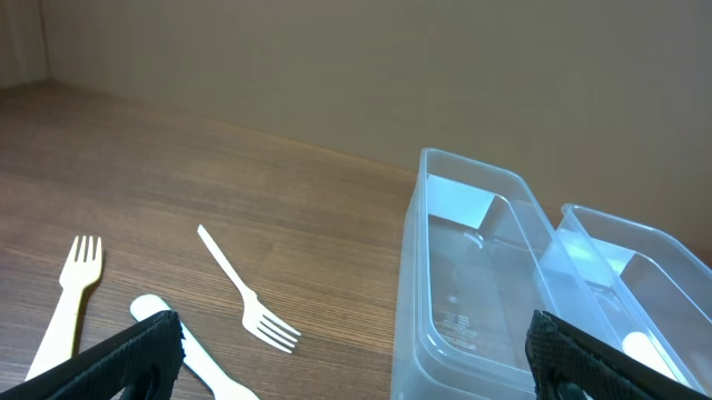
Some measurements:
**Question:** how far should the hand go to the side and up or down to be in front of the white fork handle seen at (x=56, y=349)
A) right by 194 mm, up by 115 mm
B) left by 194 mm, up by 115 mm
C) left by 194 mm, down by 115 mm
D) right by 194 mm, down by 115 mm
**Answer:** C) left by 194 mm, down by 115 mm

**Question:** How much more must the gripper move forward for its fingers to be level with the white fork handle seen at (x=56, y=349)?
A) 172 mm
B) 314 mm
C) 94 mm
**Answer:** C) 94 mm

